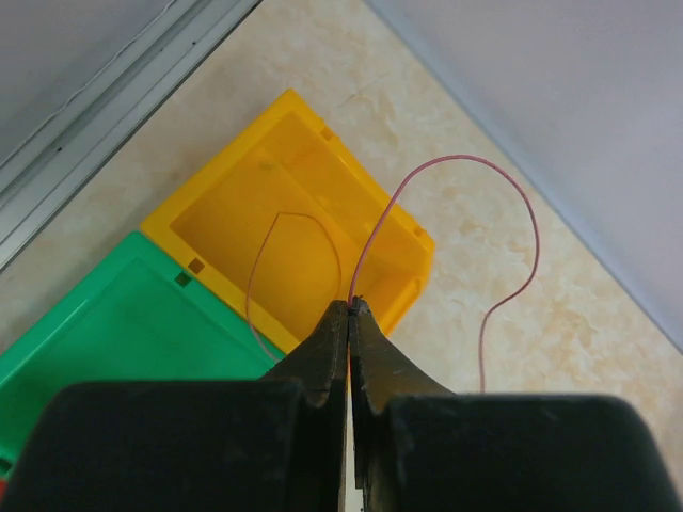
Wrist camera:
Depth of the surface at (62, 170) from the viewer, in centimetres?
29.5
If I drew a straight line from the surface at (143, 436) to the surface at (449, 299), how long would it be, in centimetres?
37.5
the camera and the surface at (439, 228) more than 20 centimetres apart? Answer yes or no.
yes
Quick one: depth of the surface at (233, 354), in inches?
11.9
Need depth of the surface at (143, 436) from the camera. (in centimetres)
3.2
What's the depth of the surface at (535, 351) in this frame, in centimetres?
43.2
